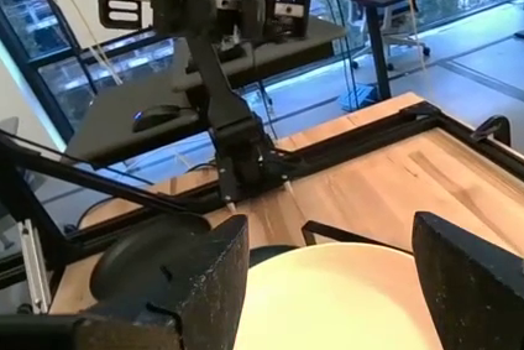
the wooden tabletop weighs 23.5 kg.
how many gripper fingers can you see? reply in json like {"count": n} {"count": 2}
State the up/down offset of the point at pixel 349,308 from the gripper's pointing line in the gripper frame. Offset is 13.1cm down.
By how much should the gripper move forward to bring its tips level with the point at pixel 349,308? About 12.2cm.
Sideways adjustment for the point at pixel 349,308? Probably 2.5cm to the right.
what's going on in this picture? a robot gripper's two dark fingers are over a pale yellow round object on a wooden table with a black frame, with an office-like room and big windows behind.
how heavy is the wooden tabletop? 23.5 kg
